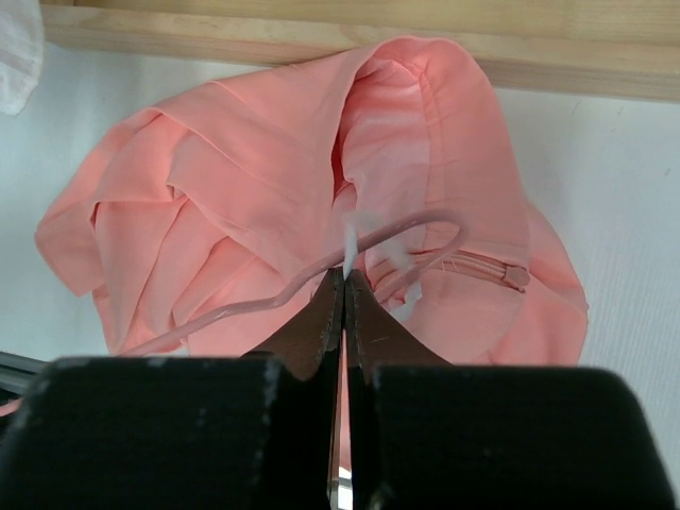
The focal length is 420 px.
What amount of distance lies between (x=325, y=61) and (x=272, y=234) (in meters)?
0.139

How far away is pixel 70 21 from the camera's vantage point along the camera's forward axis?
35.6 centimetres

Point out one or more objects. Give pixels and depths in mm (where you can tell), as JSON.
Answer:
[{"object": "skirt", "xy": [234, 181], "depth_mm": 340}, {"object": "hanger", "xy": [255, 306]}]

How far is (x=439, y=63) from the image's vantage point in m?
0.299

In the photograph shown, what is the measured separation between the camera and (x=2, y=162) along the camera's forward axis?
1.405ft

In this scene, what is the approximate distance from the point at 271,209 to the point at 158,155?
0.345ft

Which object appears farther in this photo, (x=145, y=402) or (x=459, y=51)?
(x=459, y=51)

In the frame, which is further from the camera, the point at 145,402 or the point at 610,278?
the point at 610,278

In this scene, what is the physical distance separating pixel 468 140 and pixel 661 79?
5.02 inches

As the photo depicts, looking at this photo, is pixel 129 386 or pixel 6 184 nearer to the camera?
pixel 129 386

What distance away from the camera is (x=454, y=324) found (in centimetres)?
26.2

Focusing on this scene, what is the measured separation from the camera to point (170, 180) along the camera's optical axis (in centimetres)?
33.4

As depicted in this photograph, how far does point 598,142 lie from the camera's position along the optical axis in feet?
1.053

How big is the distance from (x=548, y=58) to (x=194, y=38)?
10.59 inches

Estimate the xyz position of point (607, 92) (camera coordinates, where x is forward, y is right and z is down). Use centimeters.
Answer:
(30.8, 19.0, -10.8)

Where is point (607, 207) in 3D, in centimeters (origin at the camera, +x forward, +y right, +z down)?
(32.1, 19.9, -2.5)

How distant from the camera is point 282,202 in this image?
0.336 m

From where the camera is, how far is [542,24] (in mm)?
337
